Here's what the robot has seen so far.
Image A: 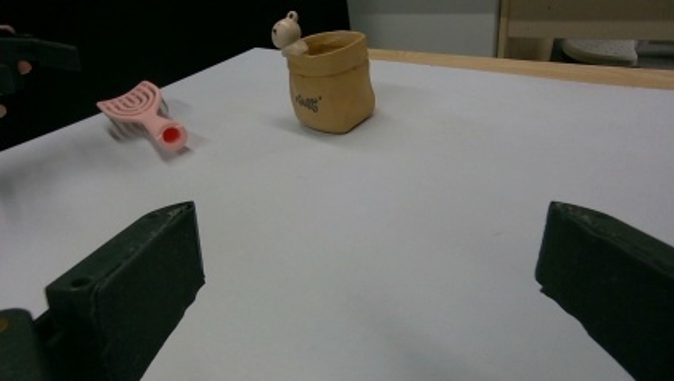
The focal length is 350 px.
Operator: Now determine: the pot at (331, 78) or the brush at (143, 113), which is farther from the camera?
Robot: the brush
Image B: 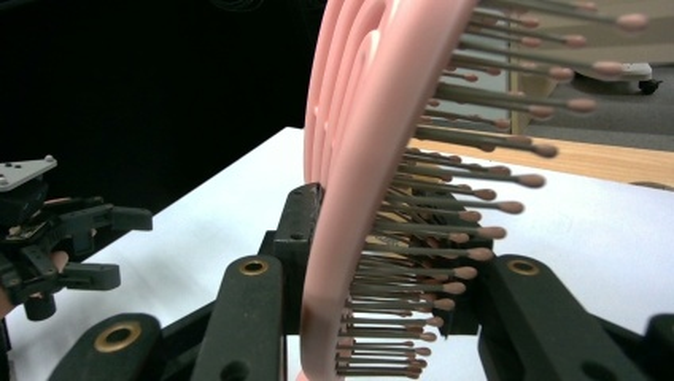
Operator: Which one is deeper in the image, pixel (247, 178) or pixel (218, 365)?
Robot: pixel (247, 178)
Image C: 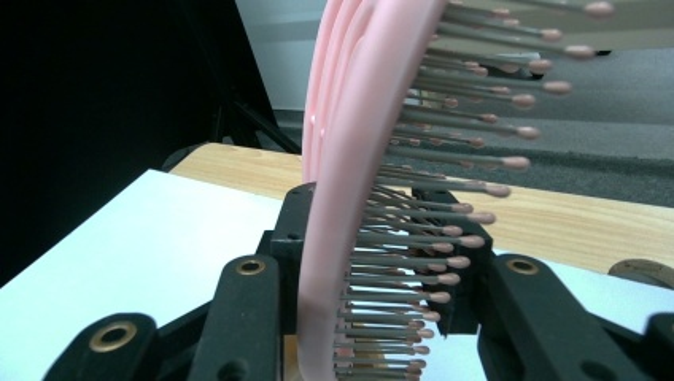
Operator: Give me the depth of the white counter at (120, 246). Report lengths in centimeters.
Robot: roughly 37.1 cm
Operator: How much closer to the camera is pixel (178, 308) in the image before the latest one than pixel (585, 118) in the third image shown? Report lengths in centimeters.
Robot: 97.5 cm
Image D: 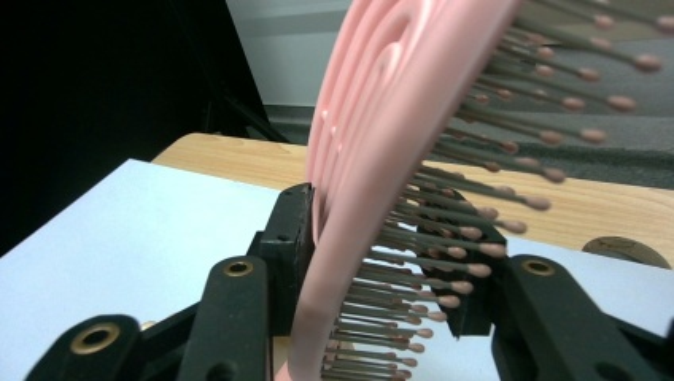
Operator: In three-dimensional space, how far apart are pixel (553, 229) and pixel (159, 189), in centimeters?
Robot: roughly 40.3 cm
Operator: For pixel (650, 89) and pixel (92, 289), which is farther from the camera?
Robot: pixel (650, 89)
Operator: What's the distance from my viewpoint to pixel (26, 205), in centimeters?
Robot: roughly 97.0 cm
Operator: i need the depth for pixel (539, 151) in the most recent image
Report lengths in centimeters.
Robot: roughly 123.4 cm
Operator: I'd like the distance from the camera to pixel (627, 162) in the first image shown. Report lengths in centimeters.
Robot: roughly 22.4 cm
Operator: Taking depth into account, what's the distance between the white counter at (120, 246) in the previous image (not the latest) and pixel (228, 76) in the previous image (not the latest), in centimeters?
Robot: roughly 113.1 cm
